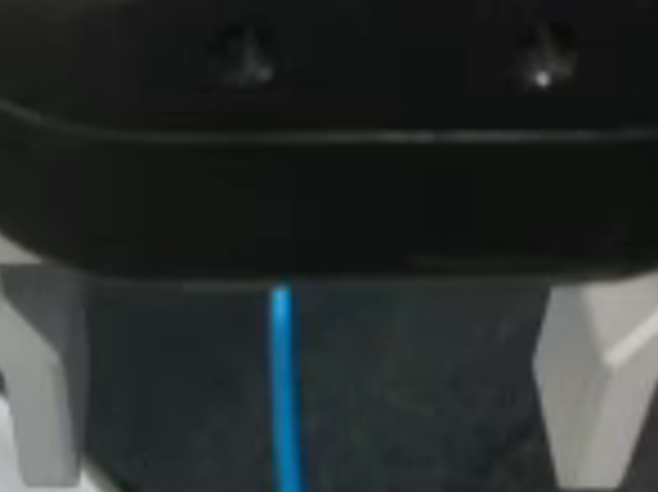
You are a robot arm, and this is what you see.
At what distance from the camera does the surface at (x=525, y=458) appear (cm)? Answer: 72.6 centimetres
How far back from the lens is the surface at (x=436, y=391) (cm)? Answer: 85.4 centimetres
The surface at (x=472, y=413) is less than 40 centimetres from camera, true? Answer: no
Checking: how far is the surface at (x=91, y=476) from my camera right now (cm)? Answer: 89.1 centimetres
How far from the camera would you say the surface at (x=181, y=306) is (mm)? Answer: 916 millimetres
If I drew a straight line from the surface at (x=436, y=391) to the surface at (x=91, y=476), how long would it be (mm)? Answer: 237 millimetres
